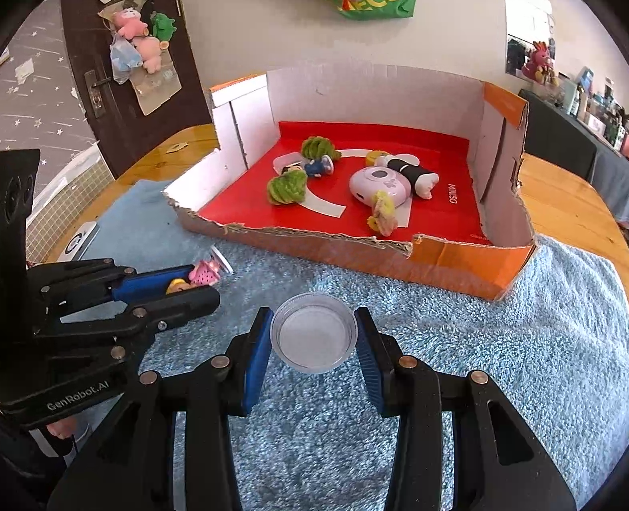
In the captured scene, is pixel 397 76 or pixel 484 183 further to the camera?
pixel 397 76

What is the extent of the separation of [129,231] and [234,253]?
6.70 inches

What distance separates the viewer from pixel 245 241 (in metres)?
0.185

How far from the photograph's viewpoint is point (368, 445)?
0.093 metres

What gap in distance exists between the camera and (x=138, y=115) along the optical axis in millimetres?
880

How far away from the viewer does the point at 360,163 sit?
10.14 inches

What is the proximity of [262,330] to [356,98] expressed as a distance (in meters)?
0.278

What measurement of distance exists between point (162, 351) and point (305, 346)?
0.352ft

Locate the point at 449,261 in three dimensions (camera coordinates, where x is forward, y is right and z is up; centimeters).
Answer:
(11.1, 6.8, -0.3)

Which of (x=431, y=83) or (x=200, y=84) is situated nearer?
(x=431, y=83)

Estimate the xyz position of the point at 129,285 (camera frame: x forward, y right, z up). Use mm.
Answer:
(111, -106, -18)

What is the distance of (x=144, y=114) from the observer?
2.978ft

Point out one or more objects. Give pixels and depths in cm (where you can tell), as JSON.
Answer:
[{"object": "clear round lid", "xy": [314, 339]}, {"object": "blue towel", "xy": [494, 356], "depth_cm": 10.8}, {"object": "red-floored cardboard box", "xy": [454, 261], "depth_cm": 11.0}]

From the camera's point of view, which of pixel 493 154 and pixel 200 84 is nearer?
pixel 493 154

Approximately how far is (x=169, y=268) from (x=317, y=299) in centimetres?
9.1

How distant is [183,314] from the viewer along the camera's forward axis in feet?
0.362

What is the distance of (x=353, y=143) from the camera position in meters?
0.289

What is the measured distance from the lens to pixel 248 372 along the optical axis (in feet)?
0.242
